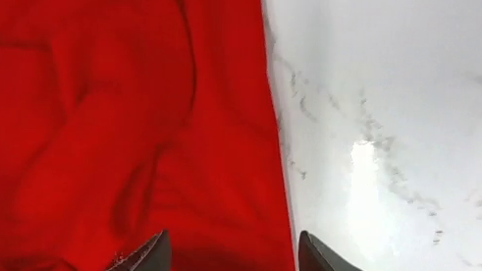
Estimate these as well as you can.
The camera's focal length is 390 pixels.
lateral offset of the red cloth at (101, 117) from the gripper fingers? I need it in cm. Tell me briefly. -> Approximately 7.6 cm left.
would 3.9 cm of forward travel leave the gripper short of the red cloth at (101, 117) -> Yes.
